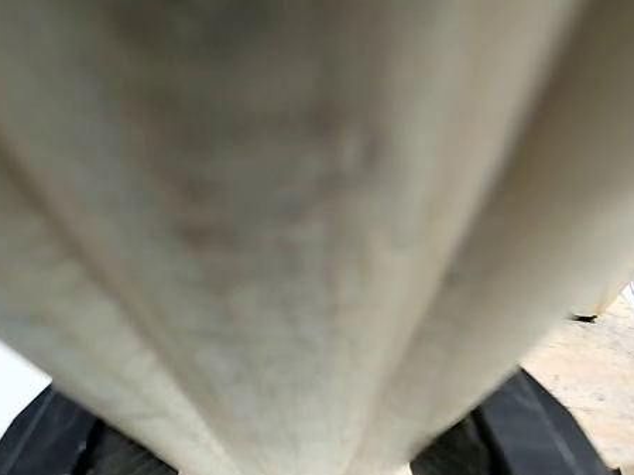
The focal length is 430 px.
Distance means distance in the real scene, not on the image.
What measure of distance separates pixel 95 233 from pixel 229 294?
0.58 inches

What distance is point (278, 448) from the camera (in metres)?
0.06

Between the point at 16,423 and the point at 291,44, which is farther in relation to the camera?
the point at 16,423

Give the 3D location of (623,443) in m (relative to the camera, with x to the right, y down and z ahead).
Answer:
(0.101, 0.068, 0.142)

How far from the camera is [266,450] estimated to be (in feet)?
0.20

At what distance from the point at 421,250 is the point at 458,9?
22 millimetres

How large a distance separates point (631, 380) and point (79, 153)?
0.660ft

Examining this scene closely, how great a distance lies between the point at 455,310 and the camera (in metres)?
0.05

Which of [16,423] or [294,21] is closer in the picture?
[294,21]

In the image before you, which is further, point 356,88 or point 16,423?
point 16,423

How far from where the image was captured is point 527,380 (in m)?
0.07

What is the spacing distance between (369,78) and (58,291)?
0.123ft

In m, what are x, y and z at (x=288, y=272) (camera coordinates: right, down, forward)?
(-0.003, 0.004, 0.044)

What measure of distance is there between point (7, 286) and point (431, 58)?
4.6 centimetres

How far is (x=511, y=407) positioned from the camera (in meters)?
0.06

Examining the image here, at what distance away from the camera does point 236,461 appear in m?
0.07

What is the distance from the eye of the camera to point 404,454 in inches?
2.75

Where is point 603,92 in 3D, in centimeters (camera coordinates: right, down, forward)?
(2.3, -1.2, 3.7)

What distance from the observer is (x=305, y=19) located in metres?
0.03

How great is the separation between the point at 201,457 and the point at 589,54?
69 mm

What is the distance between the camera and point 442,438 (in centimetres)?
6.6
